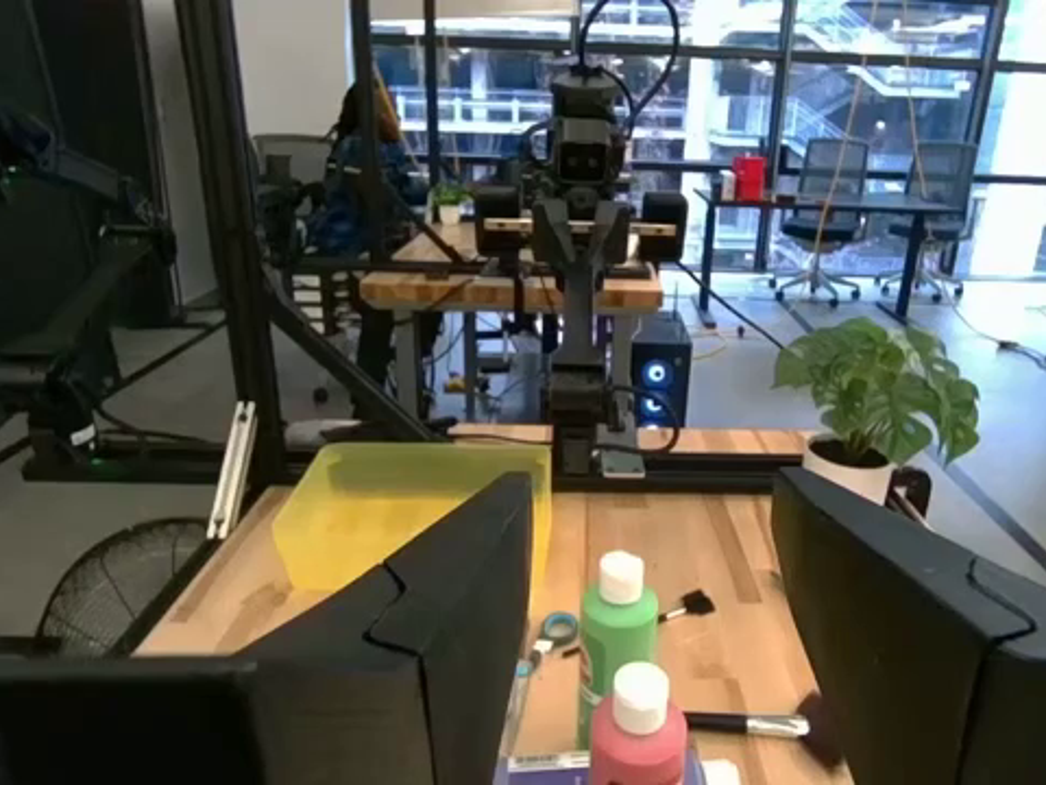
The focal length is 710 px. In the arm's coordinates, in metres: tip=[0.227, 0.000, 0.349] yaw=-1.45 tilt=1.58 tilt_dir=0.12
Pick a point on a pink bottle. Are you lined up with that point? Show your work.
Pink bottle: pixel (637, 720)
Spot straight below the gripper: below the image
Error right in the image ~ 0.008 m
Error up in the image ~ 0.171 m
Image right, in the arm's axes = (cos(yaw), sin(yaw)) = (cos(-1.45), sin(-1.45)) = (0.121, -0.993)
Image up, in the arm's axes = (-sin(yaw), cos(yaw)) = (0.993, 0.121)
Move = error right * image right + error up * image up = 0.008 * (0.121, -0.993) + 0.171 * (0.993, 0.121) = (0.171, 0.013) m
New position = tip + move = (0.227, 0.000) + (0.171, 0.013) = (0.398, 0.013) m
Distance to move = sqrt(0.171**2 + 0.013**2) = 0.171 m
Lined up (within 0.02 m)? 0.171 >= 0.02, so no
